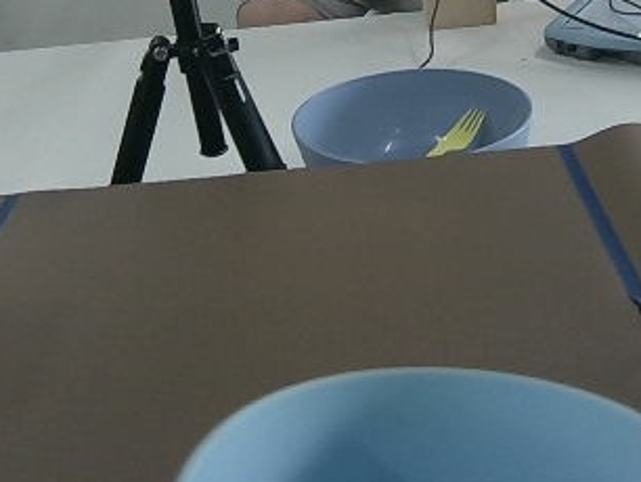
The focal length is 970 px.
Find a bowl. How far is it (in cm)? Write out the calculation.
Pixel: (378, 118)
Edges: (291, 125), (529, 102)
Size in pixels = √((529 - 291)² + (125 - 102)²) = 239 px
Real size ≈ 19.6 cm
Depth = focal length · real size / size in pixels = 970 · 19.6 / 239 = 79.5 cm
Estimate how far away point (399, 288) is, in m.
0.55
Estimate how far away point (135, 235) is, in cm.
63.3
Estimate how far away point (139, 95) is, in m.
0.74
